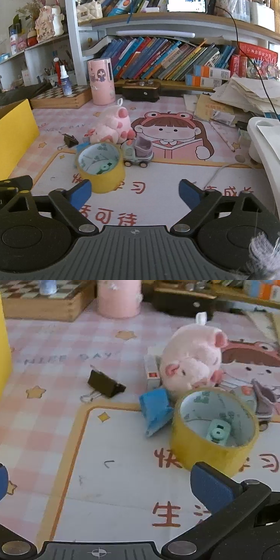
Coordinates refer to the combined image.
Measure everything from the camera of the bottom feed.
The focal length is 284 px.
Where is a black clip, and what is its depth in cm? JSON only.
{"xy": [104, 383], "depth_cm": 33.8}
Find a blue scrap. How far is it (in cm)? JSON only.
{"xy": [154, 406], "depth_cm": 29.3}
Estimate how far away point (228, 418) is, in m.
0.279
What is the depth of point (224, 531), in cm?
6.4
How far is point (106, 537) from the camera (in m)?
0.202
